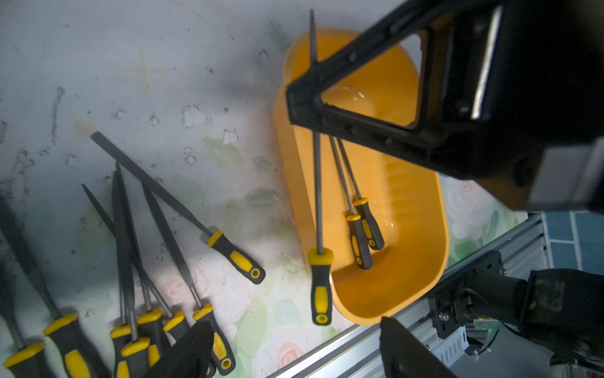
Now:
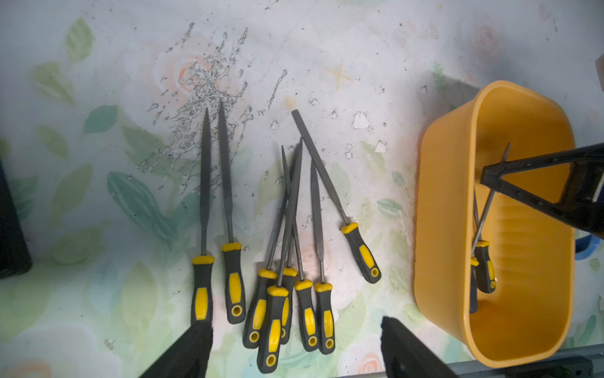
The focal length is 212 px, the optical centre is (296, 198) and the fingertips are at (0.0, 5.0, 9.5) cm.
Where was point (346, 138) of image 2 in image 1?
[180, 142]
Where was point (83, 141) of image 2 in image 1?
out of view
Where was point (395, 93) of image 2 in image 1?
[228, 69]
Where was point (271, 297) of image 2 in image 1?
[126, 357]
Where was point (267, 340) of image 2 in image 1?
out of view
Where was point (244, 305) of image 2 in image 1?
[108, 374]
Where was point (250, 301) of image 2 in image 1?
[114, 367]
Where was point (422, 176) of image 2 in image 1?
[282, 152]
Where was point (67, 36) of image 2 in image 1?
out of view
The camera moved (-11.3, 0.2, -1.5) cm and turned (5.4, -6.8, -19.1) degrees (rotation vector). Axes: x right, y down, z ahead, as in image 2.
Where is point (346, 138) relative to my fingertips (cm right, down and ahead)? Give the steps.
Same point in image 1: (180, 142)
Lens distortion: small
Corrected for the turn = (180, 142) rotated by (-5.4, 6.8, 19.1) degrees = (232, 137)
Parallax in x = 232 - 346 = -114 px
Pixels from centre = 232 - 296 = -64 px
Depth = (focal length * move right - pixels from centre * move ahead) / parallax = (212 * (-11.3) - (-64) * (-1.5)) / (-114) = (-2395.6 - 96) / (-114) = -2491.6 / (-114) = 21.9 cm
Right of the camera: about 5.1 cm
Down from the camera: about -5.8 cm
From the fingertips = (right, down, depth) - fingertips = (5.1, -5.8, 21.9) - (0.0, 5.0, 9.5) = (5.1, -10.8, 12.4) cm
Would closing now pinch that exact spot? no
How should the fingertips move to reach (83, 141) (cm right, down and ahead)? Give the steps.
Same point in image 1: out of view, so can't triangulate
Depth by eye: about 15.1 cm
Right of the camera: about -15.2 cm
Down from the camera: about -3.9 cm
From the fingertips = (right, down, depth) - fingertips = (-15.2, -3.9, 15.1) - (0.0, 5.0, 9.5) = (-15.2, -8.9, 5.6) cm
Would closing now pinch that exact spot? no
